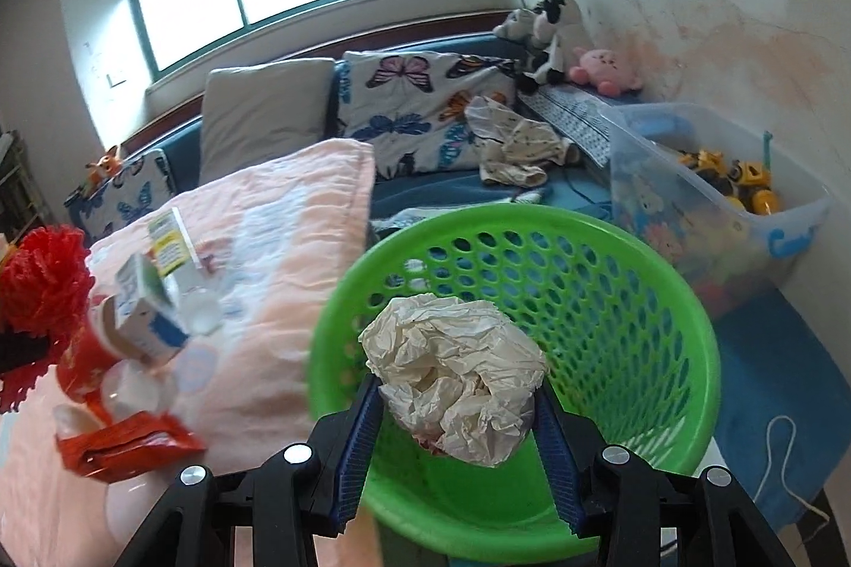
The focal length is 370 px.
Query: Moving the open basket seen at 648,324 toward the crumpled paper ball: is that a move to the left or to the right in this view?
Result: left
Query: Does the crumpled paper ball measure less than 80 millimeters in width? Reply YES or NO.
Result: YES
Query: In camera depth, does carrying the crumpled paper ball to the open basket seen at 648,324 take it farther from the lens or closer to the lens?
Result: farther
